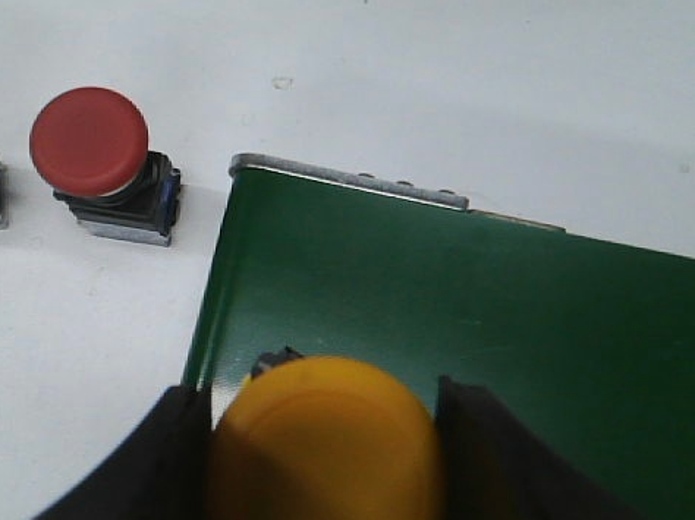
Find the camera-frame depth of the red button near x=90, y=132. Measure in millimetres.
234
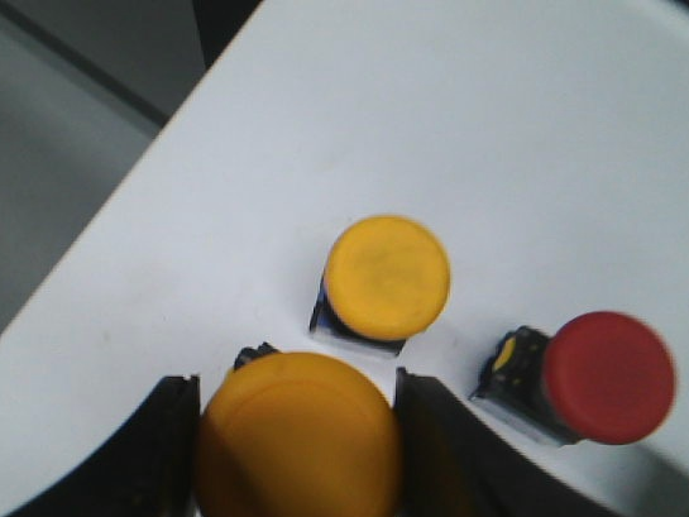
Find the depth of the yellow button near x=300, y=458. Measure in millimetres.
110
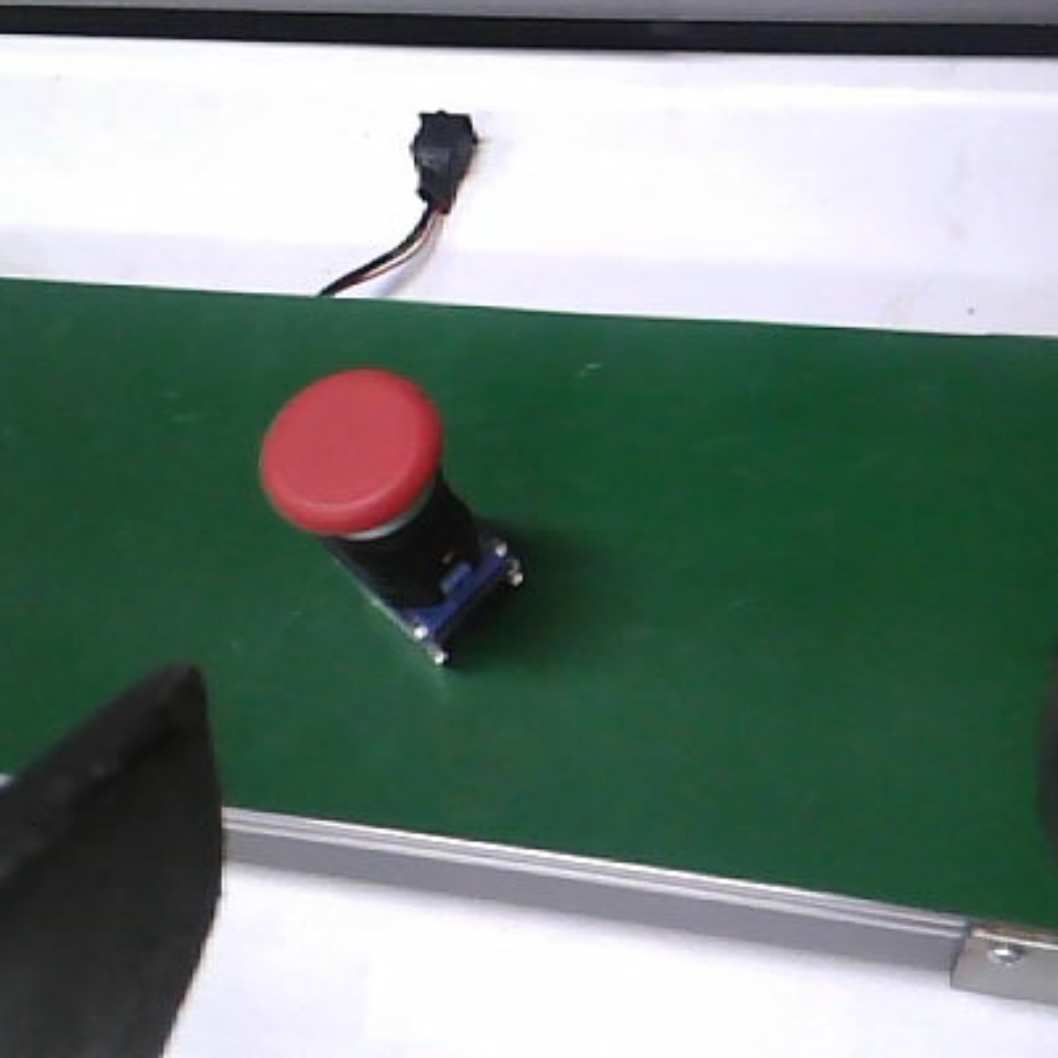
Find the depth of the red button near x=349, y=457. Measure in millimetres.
250
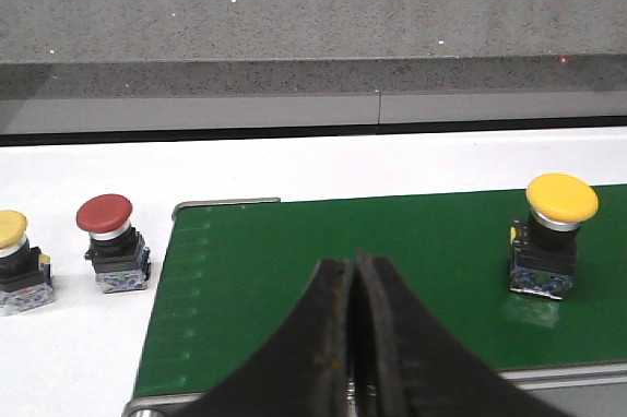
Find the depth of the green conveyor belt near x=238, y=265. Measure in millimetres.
356
